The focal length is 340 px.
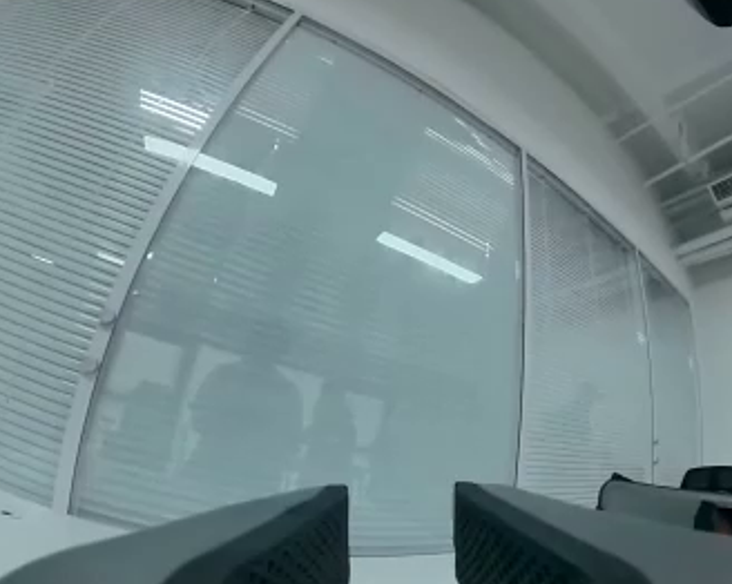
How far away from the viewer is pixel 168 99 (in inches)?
30.32

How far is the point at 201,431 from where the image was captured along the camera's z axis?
0.60 metres

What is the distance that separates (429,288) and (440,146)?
1.862 ft

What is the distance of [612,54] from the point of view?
156.5 cm

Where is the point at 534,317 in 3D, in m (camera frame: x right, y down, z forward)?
(0.588, 0.084, 1.081)

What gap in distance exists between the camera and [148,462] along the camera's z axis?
53.7cm

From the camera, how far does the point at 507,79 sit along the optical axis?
1.57 m

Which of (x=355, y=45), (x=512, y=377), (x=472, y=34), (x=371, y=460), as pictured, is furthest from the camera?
(x=472, y=34)

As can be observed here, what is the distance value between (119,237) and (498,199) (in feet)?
3.85

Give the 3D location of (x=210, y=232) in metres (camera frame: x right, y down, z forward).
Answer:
(-0.342, -0.133, 0.722)

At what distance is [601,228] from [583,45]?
3.895 ft

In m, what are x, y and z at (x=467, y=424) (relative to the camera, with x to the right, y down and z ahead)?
(0.272, 0.361, 0.839)

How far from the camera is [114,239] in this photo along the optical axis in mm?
630

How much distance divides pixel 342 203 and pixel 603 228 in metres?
1.53

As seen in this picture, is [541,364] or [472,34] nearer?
[541,364]

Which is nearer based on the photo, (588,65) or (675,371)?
(675,371)

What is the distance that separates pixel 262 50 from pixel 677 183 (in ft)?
10.77

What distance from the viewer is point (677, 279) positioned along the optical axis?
2005 millimetres

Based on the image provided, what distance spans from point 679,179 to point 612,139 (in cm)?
81.5

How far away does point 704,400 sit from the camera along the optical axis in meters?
1.76

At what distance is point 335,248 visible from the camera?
2.757 ft

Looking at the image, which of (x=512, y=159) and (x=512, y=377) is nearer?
(x=512, y=377)

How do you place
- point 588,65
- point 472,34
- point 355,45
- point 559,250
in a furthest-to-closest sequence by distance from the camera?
1. point 588,65
2. point 472,34
3. point 559,250
4. point 355,45
